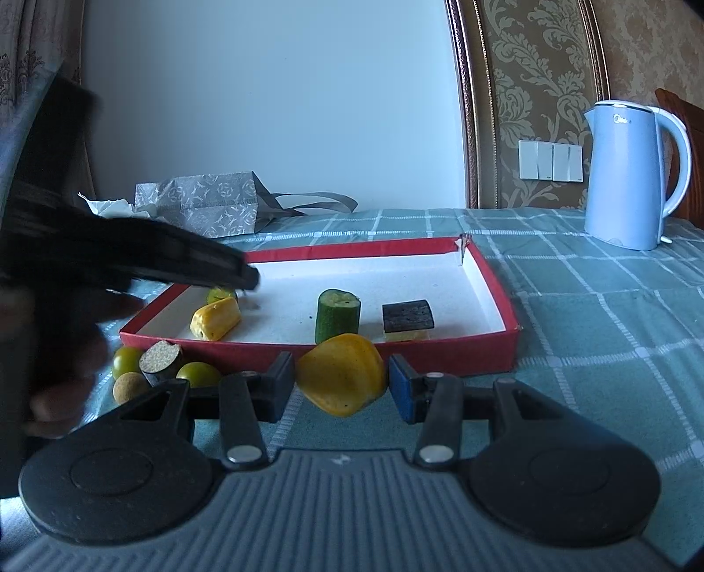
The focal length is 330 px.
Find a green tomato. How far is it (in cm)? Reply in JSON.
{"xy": [201, 374], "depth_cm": 18.9}
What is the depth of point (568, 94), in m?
0.536
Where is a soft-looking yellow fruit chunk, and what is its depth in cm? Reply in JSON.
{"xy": [341, 374], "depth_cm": 13.4}
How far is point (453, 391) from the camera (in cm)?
8.4
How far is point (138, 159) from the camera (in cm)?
89.7
